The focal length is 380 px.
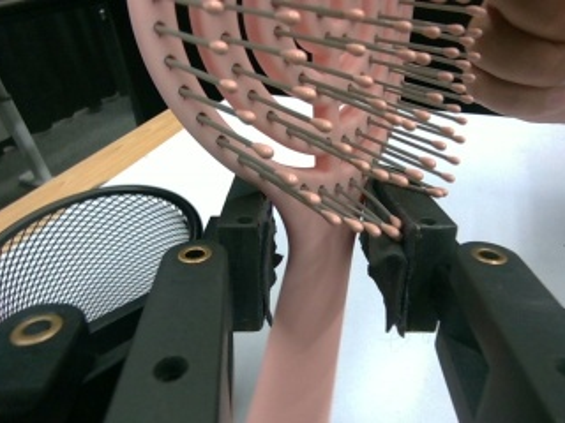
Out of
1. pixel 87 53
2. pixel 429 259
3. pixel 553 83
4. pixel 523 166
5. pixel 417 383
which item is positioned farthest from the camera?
pixel 87 53

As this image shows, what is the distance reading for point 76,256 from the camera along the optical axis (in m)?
0.190

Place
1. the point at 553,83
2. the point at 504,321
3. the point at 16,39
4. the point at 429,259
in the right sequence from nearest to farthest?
1. the point at 504,321
2. the point at 429,259
3. the point at 553,83
4. the point at 16,39

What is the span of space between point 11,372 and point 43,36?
233.9 centimetres

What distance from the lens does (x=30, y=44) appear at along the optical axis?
1792 mm

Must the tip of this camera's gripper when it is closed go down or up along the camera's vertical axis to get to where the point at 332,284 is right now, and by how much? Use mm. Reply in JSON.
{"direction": "down", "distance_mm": 18}

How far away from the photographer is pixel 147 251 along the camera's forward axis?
204mm

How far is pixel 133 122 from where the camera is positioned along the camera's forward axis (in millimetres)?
2144

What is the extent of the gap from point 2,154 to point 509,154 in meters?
2.314

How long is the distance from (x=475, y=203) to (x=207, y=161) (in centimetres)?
26.3

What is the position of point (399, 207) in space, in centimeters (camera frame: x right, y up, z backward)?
(2.9, 0.1, -9.3)

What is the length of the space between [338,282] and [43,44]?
2325mm

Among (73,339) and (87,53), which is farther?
(87,53)

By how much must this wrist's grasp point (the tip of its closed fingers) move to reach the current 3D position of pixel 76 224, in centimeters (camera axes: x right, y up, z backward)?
(-11.1, -0.4, -7.4)

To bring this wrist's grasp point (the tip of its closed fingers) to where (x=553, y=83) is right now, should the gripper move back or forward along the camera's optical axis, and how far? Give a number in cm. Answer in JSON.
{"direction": "forward", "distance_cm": 4.1}

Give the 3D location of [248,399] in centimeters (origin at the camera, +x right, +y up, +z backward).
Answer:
(-1.8, -9.8, -20.0)

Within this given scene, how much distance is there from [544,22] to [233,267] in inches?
5.75

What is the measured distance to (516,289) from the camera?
67mm

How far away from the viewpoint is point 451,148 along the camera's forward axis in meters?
0.401

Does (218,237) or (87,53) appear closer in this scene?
(218,237)

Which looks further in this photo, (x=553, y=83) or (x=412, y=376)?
(x=412, y=376)

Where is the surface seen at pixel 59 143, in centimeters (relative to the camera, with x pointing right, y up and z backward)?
(-115.5, 35.2, -200.7)

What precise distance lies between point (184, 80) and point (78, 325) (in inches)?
2.06

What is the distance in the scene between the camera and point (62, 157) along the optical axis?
73.73 inches

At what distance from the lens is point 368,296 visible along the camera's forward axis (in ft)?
0.816

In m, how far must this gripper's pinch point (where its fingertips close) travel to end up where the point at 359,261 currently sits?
0.171

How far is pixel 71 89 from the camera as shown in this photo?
2094 millimetres
